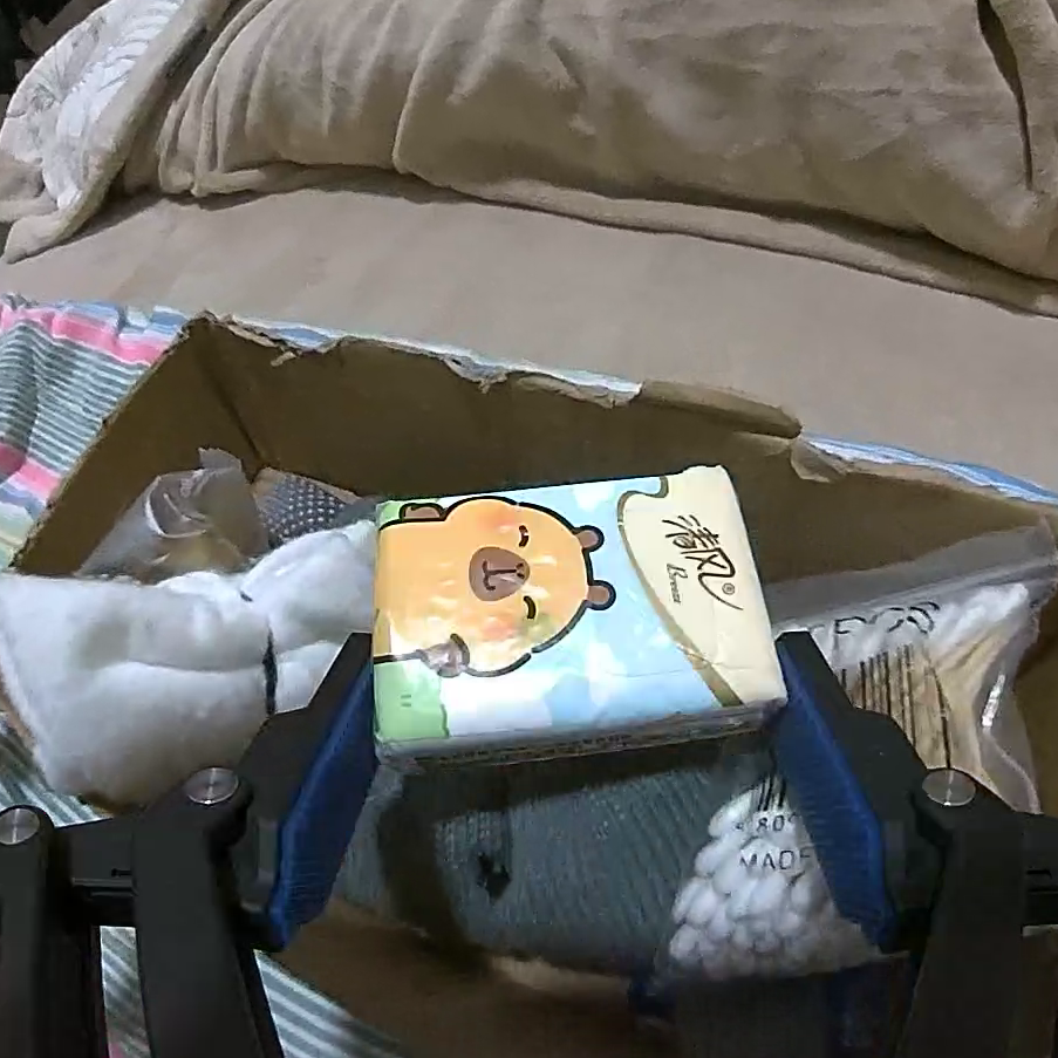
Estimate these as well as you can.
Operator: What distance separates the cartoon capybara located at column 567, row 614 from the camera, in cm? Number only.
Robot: 11.0
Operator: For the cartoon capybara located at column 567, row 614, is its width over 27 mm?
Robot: yes
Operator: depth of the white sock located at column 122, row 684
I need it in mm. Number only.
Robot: 102
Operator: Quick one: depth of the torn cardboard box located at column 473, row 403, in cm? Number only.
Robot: 16.9
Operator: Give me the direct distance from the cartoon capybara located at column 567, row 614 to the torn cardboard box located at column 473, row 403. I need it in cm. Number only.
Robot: 7.3
